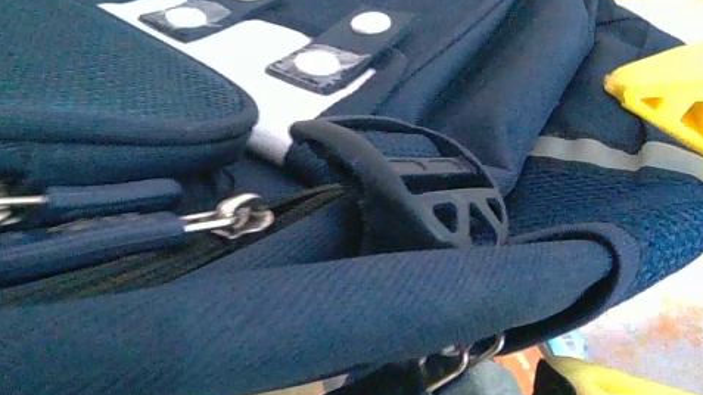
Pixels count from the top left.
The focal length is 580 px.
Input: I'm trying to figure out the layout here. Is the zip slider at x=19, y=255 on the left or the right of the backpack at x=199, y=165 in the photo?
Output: left
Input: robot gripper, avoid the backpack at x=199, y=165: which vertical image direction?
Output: down
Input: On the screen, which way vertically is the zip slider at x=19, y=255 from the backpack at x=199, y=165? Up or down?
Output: down
